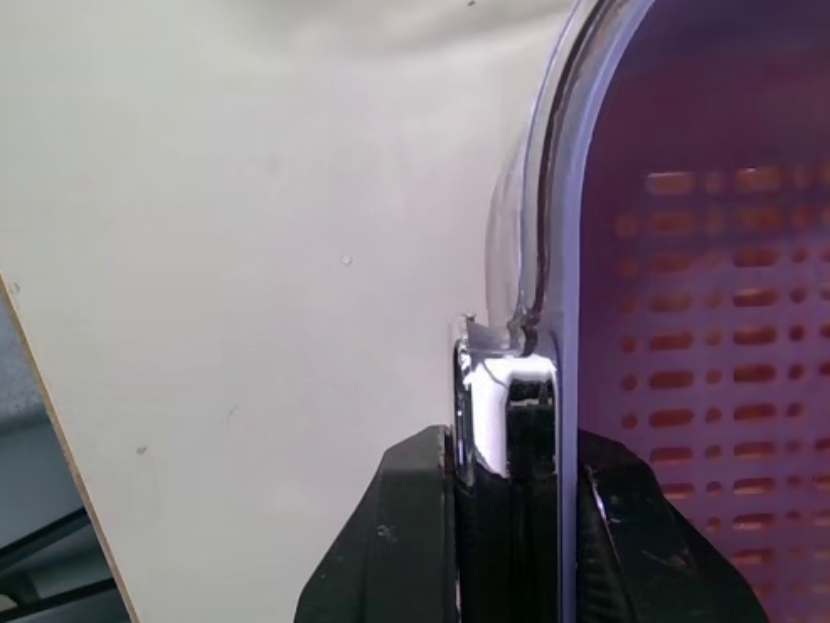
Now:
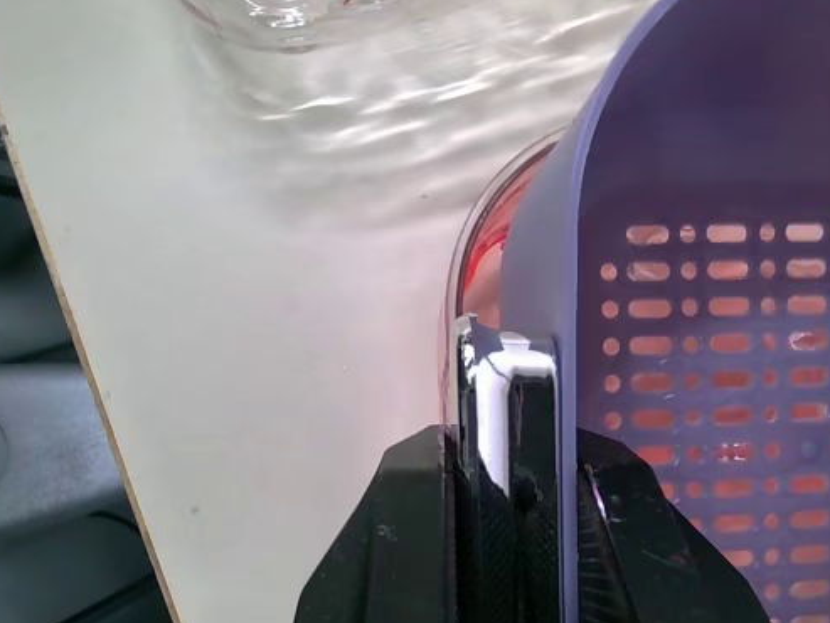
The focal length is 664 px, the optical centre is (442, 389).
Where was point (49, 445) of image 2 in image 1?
[11, 339]
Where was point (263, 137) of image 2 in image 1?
out of view
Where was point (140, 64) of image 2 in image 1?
out of view
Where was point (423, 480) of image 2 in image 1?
on the gripper
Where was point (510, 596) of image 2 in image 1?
on the gripper
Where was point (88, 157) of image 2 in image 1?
out of view
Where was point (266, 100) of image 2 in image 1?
out of view
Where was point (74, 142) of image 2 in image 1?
out of view
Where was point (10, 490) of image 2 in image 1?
out of view
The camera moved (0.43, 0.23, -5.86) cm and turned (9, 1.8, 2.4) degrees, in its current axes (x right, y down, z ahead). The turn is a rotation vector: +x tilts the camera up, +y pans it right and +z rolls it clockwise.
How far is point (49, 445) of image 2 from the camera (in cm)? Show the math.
In image 1: (11, 339)
Lens distortion: small
Corrected for the turn = (11, 339) rotated by (-9, -1.8, -2.4) degrees = (-20, 463)
Parallax in x = -20 - 49 = -69 px
Pixels from centre = -20 - 442 = -462 px
Depth = (focal length × move right - pixels from centre × move ahead) / parallax = (664 × 0.43 - (-462) × (-5.86)) / (-69) = (285.52 - 2707.32) / (-69) = -2421.8 / (-69) = 35.1 cm
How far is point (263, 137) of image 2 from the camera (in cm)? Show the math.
In image 1: out of view, so can't triangulate
Depth by eye ≈ 20.1 cm
